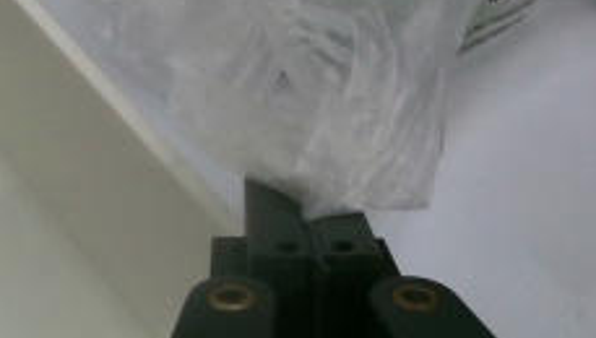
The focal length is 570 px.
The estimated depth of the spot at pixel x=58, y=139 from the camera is 0.153m.
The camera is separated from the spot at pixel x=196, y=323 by 0.067m.
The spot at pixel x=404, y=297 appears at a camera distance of 0.075m.
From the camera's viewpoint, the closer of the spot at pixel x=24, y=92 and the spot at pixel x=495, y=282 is the spot at pixel x=24, y=92.
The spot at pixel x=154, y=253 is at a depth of 0.146m.
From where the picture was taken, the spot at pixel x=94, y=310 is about 0.175m away.
